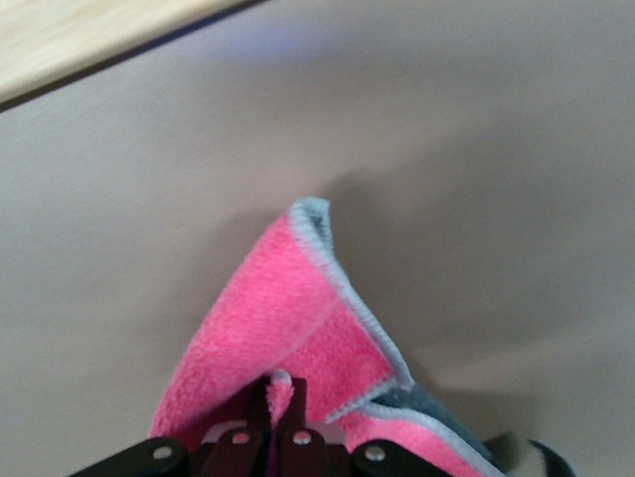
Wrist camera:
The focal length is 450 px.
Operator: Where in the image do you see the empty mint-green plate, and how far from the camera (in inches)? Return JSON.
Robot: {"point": null, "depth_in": null}
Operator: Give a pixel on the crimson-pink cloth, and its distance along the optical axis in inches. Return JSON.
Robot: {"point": [289, 312], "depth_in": 5.3}
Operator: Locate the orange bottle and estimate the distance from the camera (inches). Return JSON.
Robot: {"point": null, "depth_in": null}
